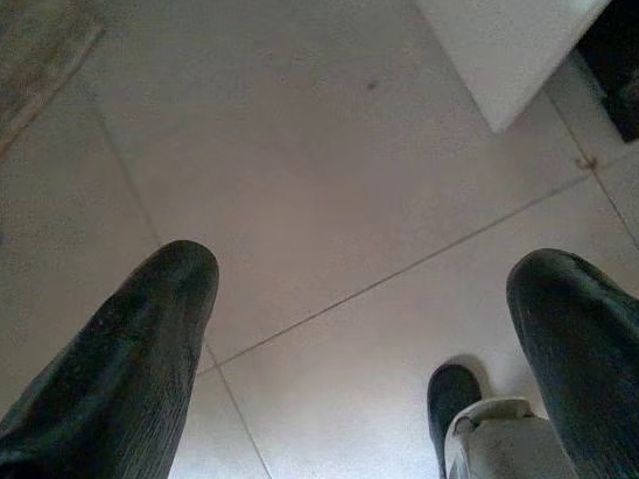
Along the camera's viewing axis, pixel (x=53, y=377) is 6 cm out.
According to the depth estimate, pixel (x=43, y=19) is 79 cm from the camera.
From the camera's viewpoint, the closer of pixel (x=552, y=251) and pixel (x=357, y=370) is pixel (x=552, y=251).
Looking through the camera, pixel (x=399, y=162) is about 64 cm away.
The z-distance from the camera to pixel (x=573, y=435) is 8 cm.
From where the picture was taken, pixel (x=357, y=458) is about 63 cm away.
